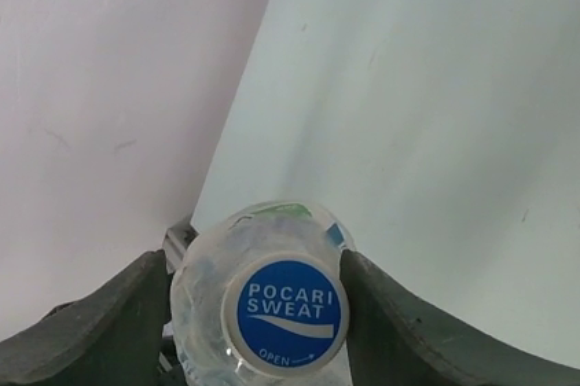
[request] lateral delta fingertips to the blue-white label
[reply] Right: 1.0cm
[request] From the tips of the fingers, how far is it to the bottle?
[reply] 0.9cm
